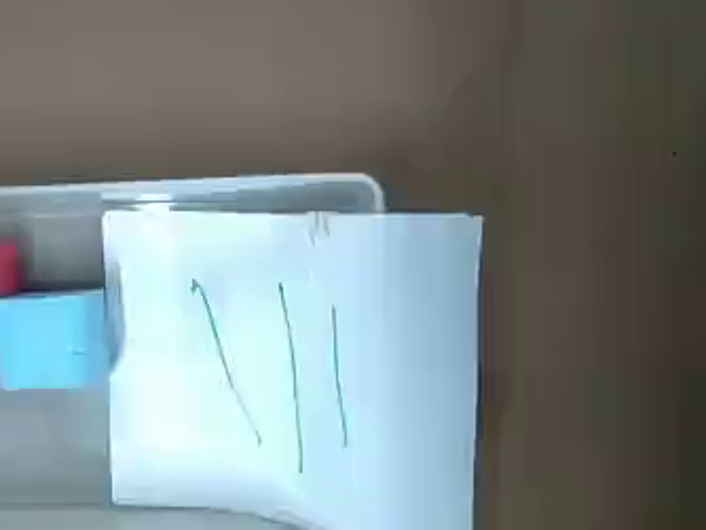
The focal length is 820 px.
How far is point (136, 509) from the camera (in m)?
0.606
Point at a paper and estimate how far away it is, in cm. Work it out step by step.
Position in the image: (296, 372)
Endpoints: (287, 522), (292, 215)
Size in the image = sqrt((292 - 287)**2 + (522 - 215)**2) = 307 px
Actual size ~ 21.5 cm
Distance = focal length * actual size / size in the image = 820 * 21.5 / 307 = 57.4 cm
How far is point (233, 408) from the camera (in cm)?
59.5
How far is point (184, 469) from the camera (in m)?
0.604
